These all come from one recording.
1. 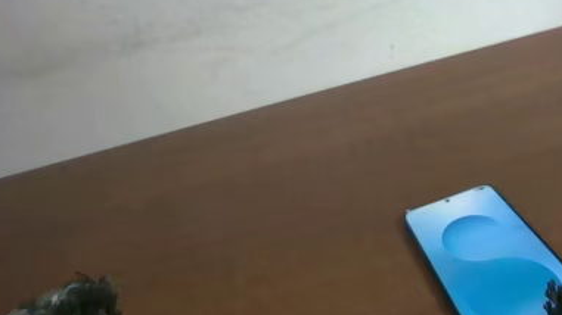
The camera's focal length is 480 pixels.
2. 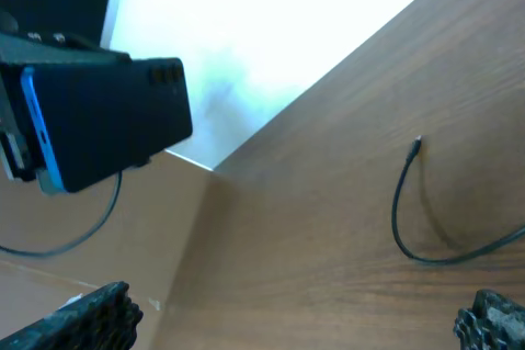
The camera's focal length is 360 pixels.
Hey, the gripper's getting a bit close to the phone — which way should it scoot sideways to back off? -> Right
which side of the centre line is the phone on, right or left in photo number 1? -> Right
